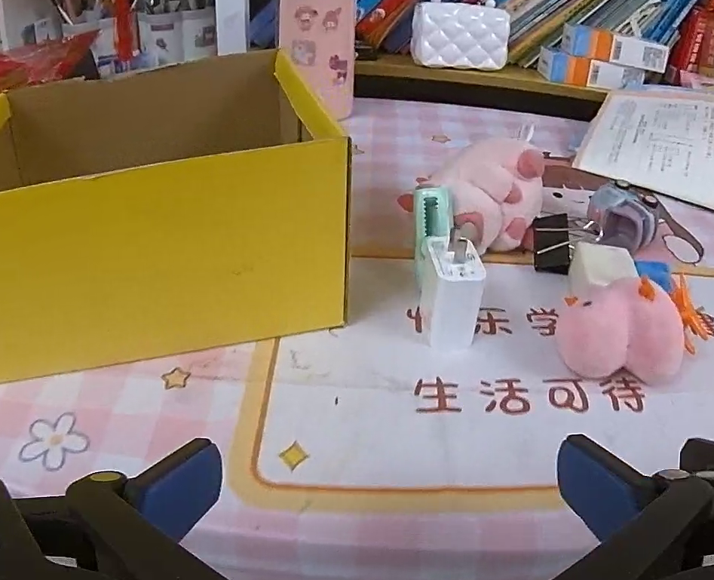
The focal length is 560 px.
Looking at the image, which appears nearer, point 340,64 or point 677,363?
point 677,363

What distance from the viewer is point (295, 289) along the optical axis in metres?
0.303

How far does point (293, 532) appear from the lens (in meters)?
0.221

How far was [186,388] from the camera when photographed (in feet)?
0.935

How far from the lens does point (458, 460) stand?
0.832 ft

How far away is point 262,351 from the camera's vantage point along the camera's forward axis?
31.0 centimetres

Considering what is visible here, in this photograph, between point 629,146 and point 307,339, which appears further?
point 629,146

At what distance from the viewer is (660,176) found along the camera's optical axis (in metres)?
0.498

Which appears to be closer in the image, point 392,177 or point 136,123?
point 136,123

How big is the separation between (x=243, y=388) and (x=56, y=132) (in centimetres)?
27.6

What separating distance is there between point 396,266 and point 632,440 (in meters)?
0.191

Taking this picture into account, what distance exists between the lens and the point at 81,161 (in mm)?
415

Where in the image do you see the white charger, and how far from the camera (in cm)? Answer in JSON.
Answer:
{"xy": [451, 300], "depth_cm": 29.6}

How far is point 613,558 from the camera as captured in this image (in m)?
0.066

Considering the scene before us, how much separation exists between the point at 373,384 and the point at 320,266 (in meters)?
0.068

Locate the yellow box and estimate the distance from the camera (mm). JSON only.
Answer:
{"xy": [127, 255], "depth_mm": 259}

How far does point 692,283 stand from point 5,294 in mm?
455

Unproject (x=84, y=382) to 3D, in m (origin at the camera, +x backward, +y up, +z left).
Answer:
(-0.283, -0.050, 0.151)

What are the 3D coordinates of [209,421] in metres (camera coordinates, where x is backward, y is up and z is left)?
(-0.269, -0.065, 0.074)
